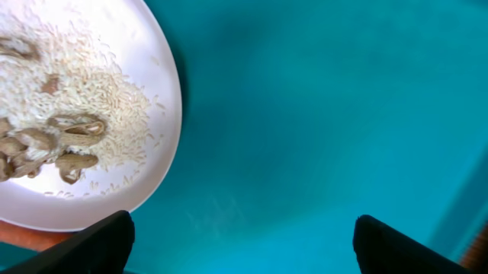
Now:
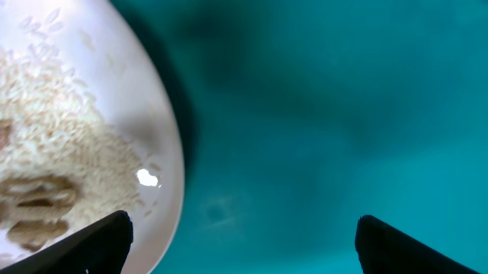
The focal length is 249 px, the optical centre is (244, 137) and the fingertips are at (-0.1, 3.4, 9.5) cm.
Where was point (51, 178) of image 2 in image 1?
[87, 114]
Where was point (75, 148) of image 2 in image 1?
[102, 92]
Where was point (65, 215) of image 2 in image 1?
[97, 145]
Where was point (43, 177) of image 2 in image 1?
[81, 114]
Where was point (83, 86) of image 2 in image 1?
[107, 47]
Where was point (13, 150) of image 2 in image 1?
[60, 94]
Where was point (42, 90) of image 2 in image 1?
[78, 52]
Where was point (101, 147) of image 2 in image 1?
[120, 92]
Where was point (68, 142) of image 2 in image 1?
[97, 88]
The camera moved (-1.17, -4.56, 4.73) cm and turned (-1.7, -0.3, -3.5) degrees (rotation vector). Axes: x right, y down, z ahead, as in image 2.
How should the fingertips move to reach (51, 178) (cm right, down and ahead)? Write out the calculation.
Match in image 1: (87, 114)
Lens distortion: small
With the camera's turn undone = (87, 114) rotated by (1.7, 0.3, 3.5) degrees = (90, 97)
Parallax in y = 97 - 178 = -81 px
Pixels from centre = 97 - 137 = -40 px
Depth = (focal length · move down - pixels from centre · move ahead) / parallax = (249 · (-4.56) - (-40) · 4.73) / (-81) = (-1135.44 - (-189.2)) / (-81) = -946.24 / (-81) = 11.7 cm
Right of the camera = (x - centre x) · depth / focal length = (51 - 244) · 11.7 / 249 = -9.1 cm
Down from the camera = (y - centre y) · depth / focal length = (178 - 137) · 11.7 / 249 = 1.9 cm
From the fingertips = (right, down, depth) - fingertips = (-9.1, 1.9, 11.7) - (-0.1, 3.4, 9.5) = (-9.0, -1.5, 2.2) cm
Would the fingertips close on that exact spot? no
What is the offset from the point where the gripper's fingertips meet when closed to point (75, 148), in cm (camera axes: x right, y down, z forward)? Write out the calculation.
Match in image 1: (102, 92)
Lens distortion: small
With the camera's turn undone = (102, 92) rotated by (1.7, 0.3, 3.5) degrees = (106, 76)
Parallax in y = 76 - 148 = -72 px
Pixels from centre = 76 - 137 = -61 px
Depth = (focal length · move down - pixels from centre · move ahead) / parallax = (249 · (-4.56) - (-61) · 4.73) / (-72) = (-1135.44 - (-288.53)) / (-72) = -846.91 / (-72) = 11.8 cm
Right of the camera = (x - centre x) · depth / focal length = (75 - 244) · 11.8 / 249 = -8.0 cm
Down from the camera = (y - centre y) · depth / focal length = (148 - 137) · 11.8 / 249 = 0.5 cm
From the fingertips = (right, down, depth) - fingertips = (-8.0, 0.5, 11.8) - (-0.1, 3.4, 9.5) = (-7.9, -2.9, 2.3) cm
Would the fingertips close on that exact spot? no
